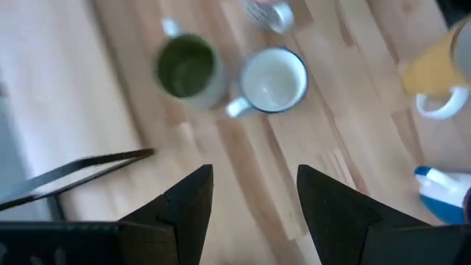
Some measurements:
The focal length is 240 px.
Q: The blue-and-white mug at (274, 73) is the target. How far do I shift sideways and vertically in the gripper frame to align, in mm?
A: 38 right and 23 up
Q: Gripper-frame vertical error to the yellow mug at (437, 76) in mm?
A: 23 up
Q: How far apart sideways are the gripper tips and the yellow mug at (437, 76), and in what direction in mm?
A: 243 right
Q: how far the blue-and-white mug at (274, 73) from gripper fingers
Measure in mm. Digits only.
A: 232
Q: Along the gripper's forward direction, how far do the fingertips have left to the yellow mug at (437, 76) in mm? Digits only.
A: 210
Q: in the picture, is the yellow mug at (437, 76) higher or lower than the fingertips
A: higher
